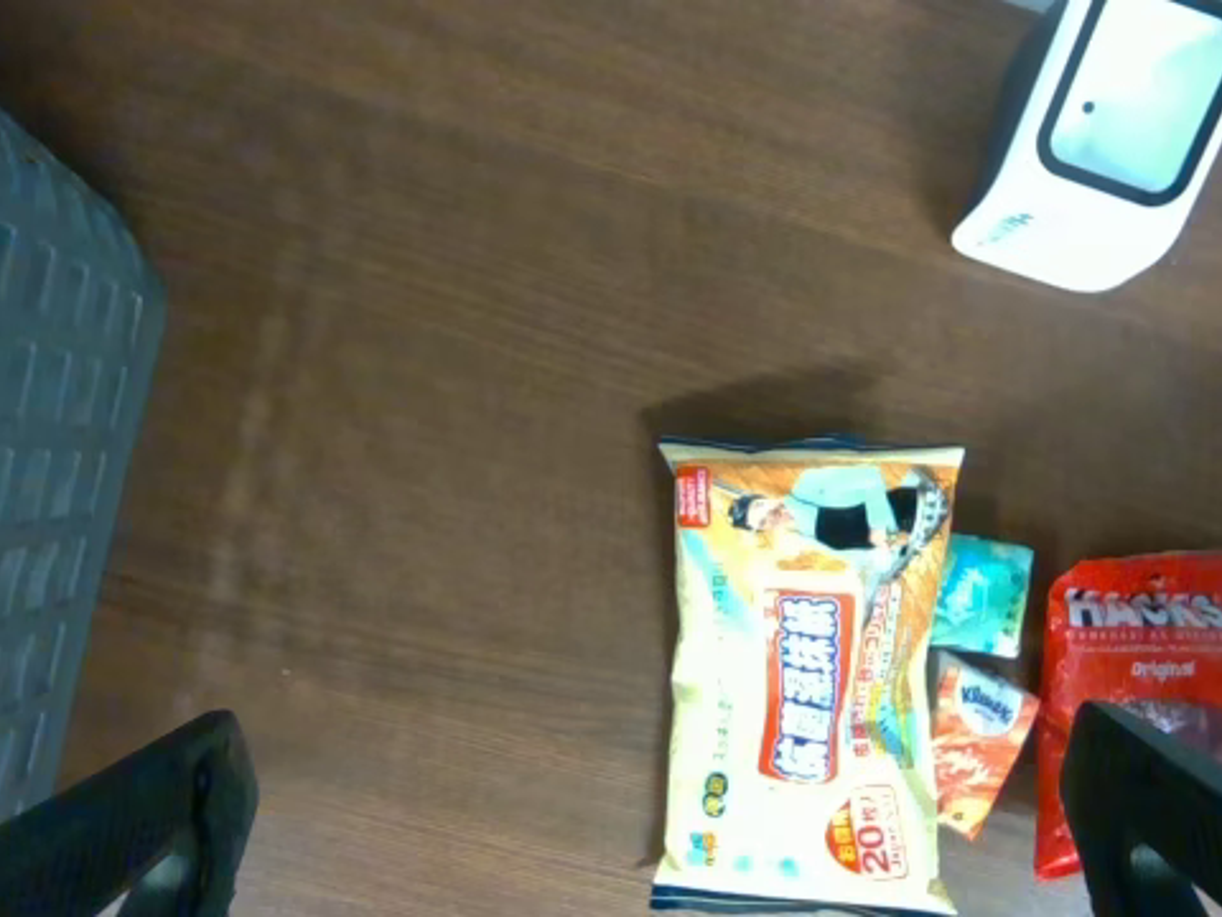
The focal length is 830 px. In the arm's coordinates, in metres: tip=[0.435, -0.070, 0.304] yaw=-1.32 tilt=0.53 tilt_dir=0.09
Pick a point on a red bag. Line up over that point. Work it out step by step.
Red bag: pixel (1146, 612)
Spot straight below the gripper: (601, 568)
Offset right in the image ≈ 0.265 m
Offset up in the image ≈ -0.018 m
Image right, in the arm's axes = (cos(yaw), sin(yaw)) = (cos(-1.32), sin(-1.32)) = (0.248, -0.969)
Image up, in the arm's axes = (-sin(yaw), cos(yaw)) = (0.969, 0.248)
Move = offset right × image right + offset up × image up = 0.265 × (0.248, -0.969) + (-0.018) × (0.969, 0.248) = (0.048, -0.261) m
Goal = tip + move = (0.435, -0.070) + (0.048, -0.261) = (0.483, -0.331) m
Length of the move = √(0.048² + (-0.261)²) = 0.265 m
Already lined up (within 0.02 m)? 0.265 ≥ 0.02, so no
